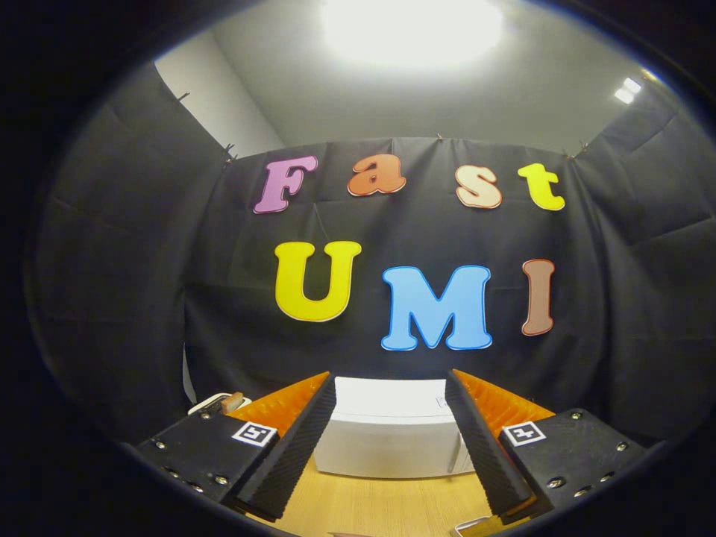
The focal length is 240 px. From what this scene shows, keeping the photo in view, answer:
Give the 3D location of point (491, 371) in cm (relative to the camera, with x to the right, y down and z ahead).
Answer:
(41.4, 38.0, 62.9)

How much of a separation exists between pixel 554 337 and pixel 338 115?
2.483 meters

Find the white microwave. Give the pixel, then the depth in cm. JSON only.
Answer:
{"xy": [388, 436], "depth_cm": 37.1}

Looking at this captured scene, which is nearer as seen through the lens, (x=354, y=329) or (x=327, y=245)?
(x=354, y=329)

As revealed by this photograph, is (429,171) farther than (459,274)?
Yes

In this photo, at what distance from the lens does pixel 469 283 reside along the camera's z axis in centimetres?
69.8

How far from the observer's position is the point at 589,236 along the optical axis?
2.047 feet

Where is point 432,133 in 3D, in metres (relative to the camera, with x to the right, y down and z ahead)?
(0.641, -1.489, 1.906)

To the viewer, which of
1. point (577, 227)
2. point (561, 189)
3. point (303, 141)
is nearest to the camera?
point (577, 227)

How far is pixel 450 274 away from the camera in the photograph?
2.356 ft

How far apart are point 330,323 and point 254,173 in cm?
86.8

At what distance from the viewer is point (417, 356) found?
0.678 meters

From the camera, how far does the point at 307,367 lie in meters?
0.732

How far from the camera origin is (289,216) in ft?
2.959

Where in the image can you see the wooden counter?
[380,507]

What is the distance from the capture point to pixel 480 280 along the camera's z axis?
2.272 ft

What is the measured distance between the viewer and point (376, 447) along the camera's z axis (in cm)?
37.0

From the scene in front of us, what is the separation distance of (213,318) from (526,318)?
1.128m

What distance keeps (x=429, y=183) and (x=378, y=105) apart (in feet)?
5.128
